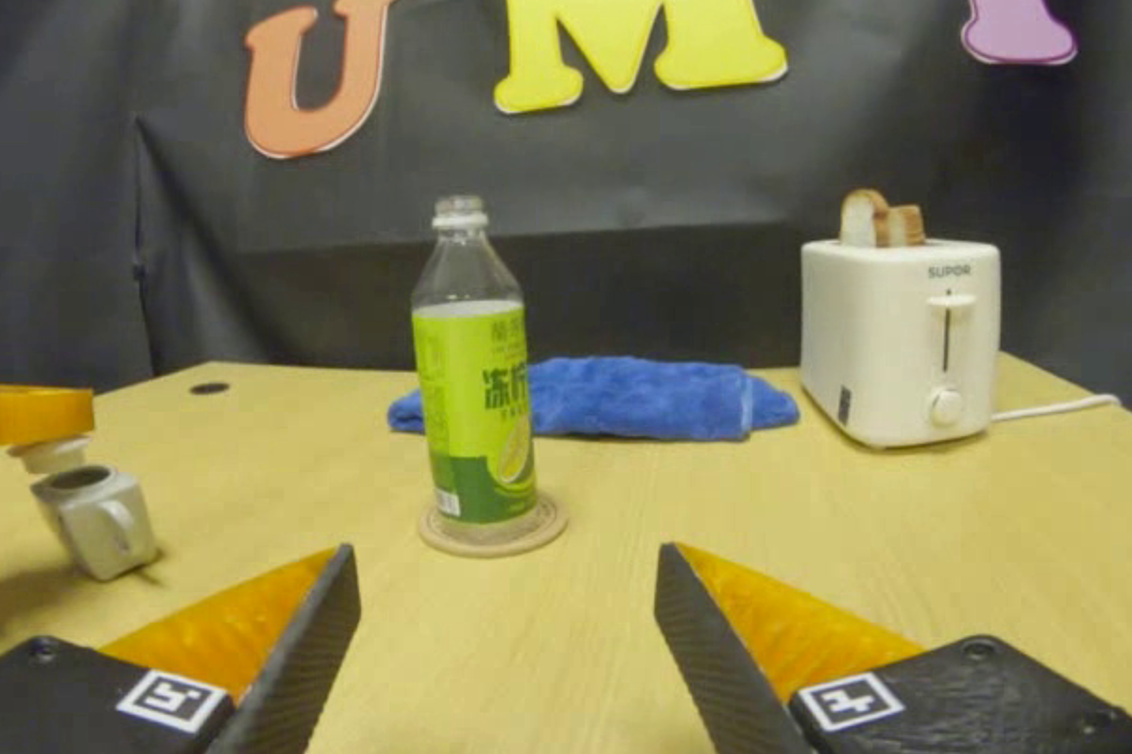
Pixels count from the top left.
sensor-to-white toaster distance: 35 centimetres
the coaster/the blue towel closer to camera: the coaster
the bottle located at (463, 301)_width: 6 centimetres
